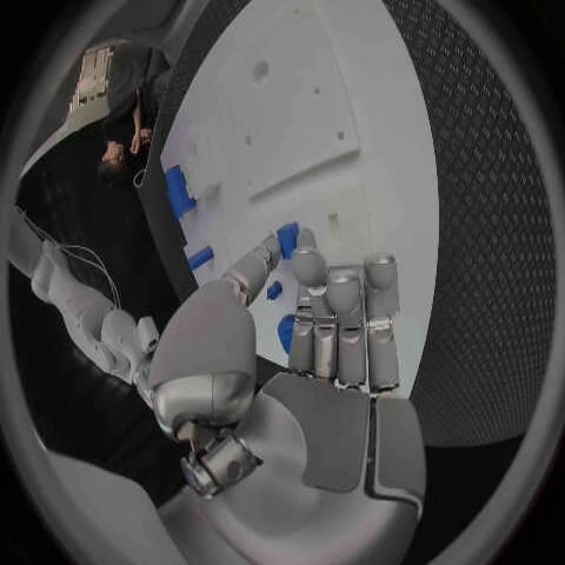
estimated 3D distance, the spot at pixel 357,208 to the spot at pixel 166,201: 40.1 centimetres
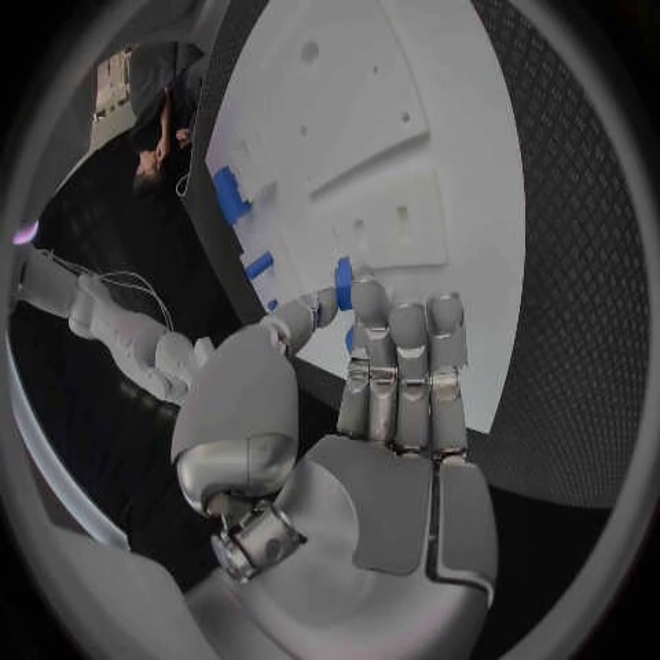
estimated 3D distance, the spot at pixel 332,131 to the spot at pixel 442,209: 8.8 centimetres
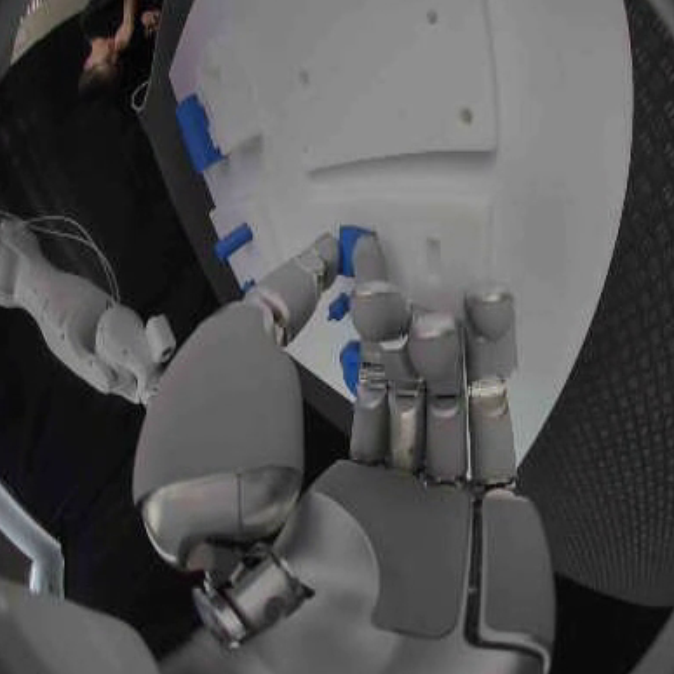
estimated 3D distance, the spot at pixel 168,206 to the spot at pixel 540,201: 69.7 centimetres
